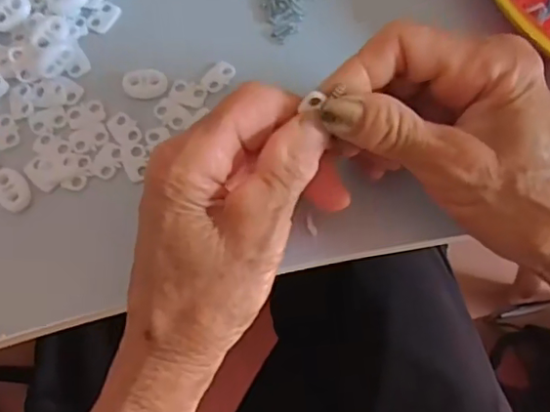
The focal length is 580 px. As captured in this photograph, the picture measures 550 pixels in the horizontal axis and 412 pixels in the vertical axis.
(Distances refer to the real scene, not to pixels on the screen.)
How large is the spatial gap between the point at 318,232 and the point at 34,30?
0.17 meters

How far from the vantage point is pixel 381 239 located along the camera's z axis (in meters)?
0.27

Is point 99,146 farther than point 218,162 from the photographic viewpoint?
Yes

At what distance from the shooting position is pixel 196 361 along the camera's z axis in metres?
0.21

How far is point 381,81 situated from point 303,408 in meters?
0.27

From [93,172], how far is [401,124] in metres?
0.15

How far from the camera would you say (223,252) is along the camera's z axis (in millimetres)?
205

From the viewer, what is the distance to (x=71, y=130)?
0.932 ft

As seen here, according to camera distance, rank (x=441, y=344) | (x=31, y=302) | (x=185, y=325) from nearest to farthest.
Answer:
(x=185, y=325) < (x=31, y=302) < (x=441, y=344)

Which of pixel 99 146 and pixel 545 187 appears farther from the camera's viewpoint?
pixel 99 146

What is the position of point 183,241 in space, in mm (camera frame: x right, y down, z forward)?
(-32, 13, 204)

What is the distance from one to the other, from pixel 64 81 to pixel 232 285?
15.2cm

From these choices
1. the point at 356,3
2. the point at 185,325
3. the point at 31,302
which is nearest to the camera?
the point at 185,325

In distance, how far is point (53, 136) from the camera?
0.28m

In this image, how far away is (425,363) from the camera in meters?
0.40

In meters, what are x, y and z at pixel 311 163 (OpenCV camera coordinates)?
(0.014, -0.016, 0.221)

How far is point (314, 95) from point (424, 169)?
0.05 meters

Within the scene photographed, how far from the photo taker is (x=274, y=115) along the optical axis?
0.743 feet

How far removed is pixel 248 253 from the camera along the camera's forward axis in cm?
20.5

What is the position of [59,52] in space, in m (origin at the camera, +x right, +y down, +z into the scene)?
(-0.106, -0.076, 0.285)

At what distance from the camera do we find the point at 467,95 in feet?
0.73

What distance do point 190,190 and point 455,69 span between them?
10.9 cm

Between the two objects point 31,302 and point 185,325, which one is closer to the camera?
point 185,325
